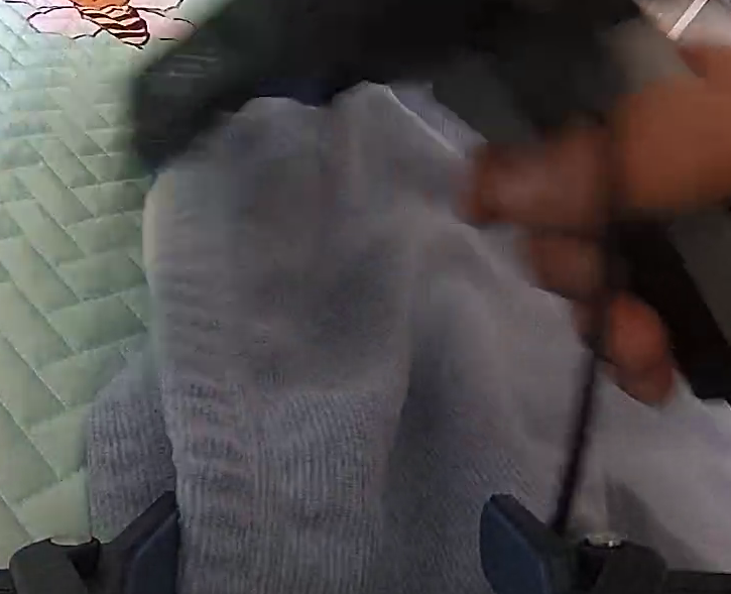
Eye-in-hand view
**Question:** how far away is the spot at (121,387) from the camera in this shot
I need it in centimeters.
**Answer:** I'd estimate 17.9cm.

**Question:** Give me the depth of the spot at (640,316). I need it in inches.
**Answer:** Close to 6.3in.

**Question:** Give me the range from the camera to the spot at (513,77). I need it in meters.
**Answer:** Roughly 0.157m.

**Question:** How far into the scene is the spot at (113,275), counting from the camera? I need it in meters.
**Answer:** The spot at (113,275) sits about 0.221m away.

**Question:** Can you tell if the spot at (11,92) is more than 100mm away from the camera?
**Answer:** Yep

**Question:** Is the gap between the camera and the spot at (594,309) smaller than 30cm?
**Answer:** Yep

